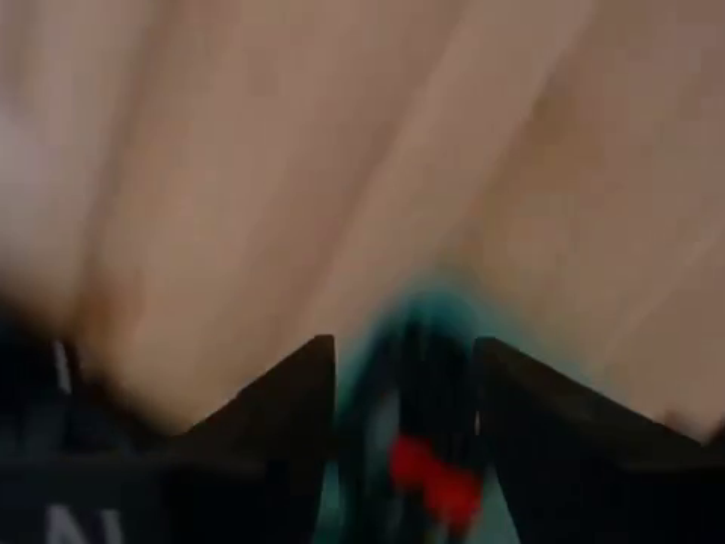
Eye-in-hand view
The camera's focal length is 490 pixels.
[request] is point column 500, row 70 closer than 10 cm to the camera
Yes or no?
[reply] No
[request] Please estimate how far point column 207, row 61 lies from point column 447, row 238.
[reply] About 0.15 m, straight-line.
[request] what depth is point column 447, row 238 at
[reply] Point column 447, row 238 sits about 0.24 m away.
